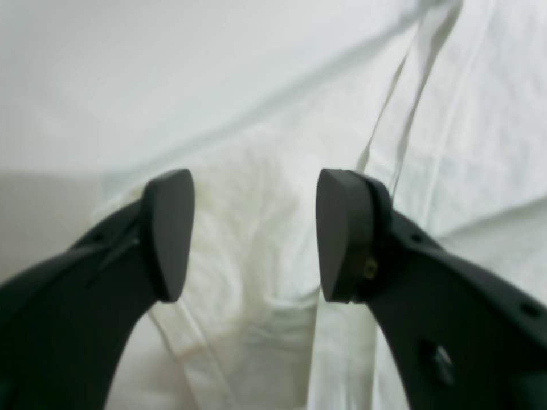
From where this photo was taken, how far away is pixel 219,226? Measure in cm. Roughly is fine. 23 centimeters from the camera.
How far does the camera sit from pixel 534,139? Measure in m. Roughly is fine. I'd estimate 0.21 meters.
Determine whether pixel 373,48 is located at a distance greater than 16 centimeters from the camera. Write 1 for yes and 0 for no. 1
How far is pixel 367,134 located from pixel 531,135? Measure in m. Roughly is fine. Close to 0.11 meters.
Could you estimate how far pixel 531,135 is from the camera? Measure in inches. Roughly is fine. Close to 8 inches.
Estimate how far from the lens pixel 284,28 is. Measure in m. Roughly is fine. I'd say 0.21 meters.
